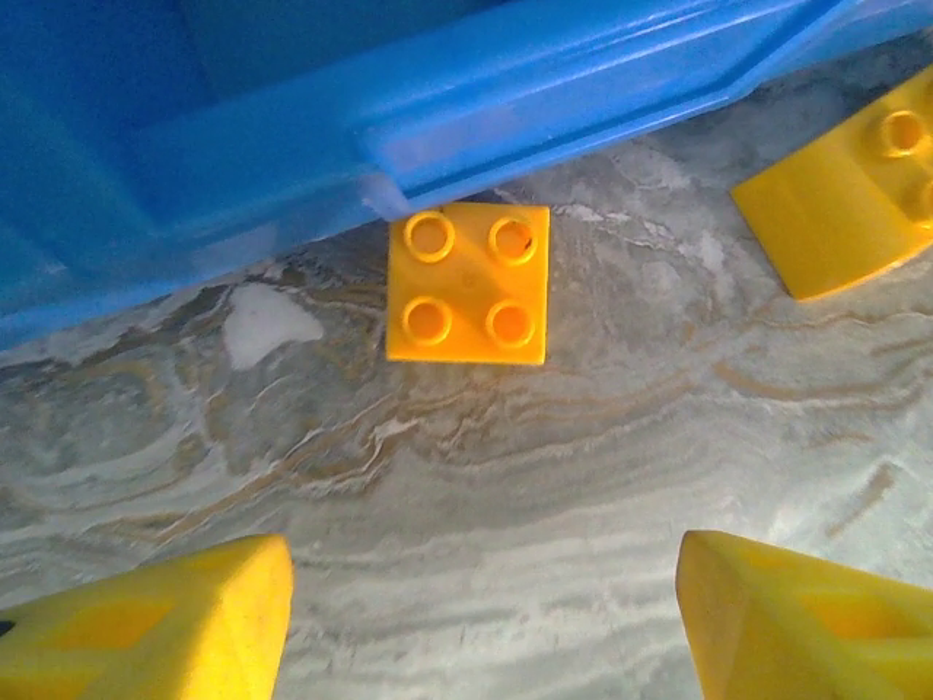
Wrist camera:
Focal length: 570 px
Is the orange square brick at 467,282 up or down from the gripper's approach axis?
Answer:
Up.
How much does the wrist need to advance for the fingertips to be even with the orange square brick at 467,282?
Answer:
Approx. 3.7cm.
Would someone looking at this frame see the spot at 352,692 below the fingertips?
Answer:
Yes.
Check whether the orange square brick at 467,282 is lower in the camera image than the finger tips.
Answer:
No.
